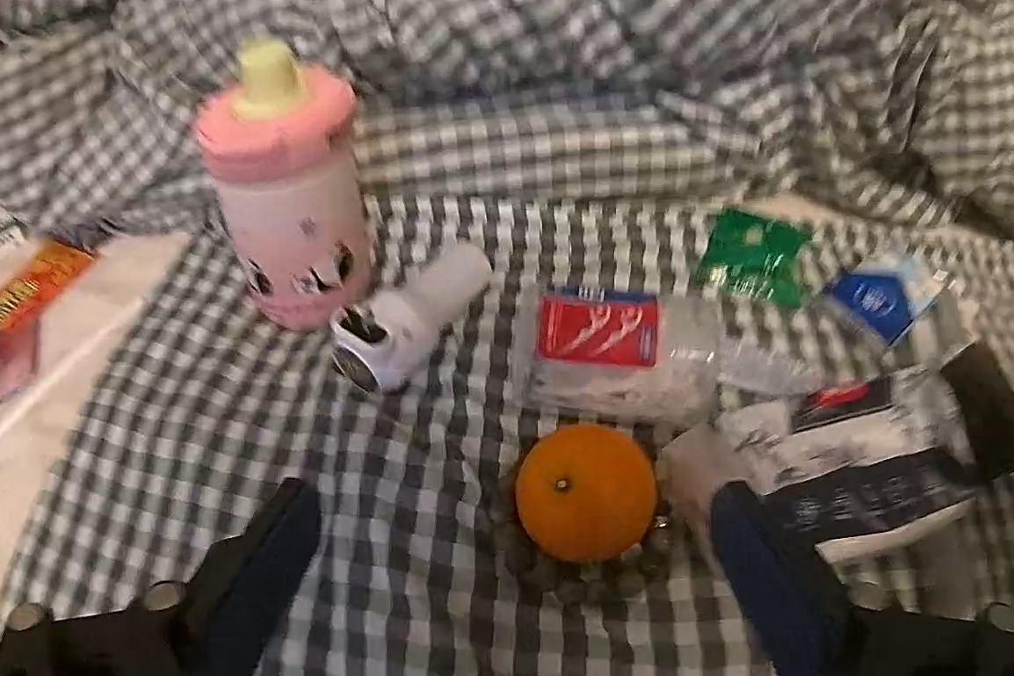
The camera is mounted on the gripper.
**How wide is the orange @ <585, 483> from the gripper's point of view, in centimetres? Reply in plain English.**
The width across the orange @ <585, 483> works out to 5.3 centimetres.

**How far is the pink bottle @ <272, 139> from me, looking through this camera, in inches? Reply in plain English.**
The estimated depth of the pink bottle @ <272, 139> from the camera is 8.3 inches.

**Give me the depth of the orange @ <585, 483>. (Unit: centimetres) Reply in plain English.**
In camera coordinates, the orange @ <585, 483> has a depth of 19.0 centimetres.

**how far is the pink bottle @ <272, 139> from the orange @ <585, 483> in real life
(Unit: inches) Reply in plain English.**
The estimated distance from the pink bottle @ <272, 139> to the orange @ <585, 483> is 7.6 inches.

